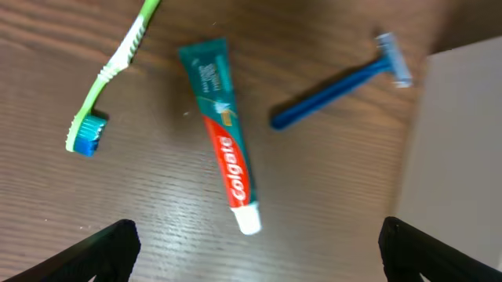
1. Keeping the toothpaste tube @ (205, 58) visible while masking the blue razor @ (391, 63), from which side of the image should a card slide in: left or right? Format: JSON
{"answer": "right"}
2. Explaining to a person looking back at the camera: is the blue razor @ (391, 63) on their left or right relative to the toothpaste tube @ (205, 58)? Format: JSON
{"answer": "left"}
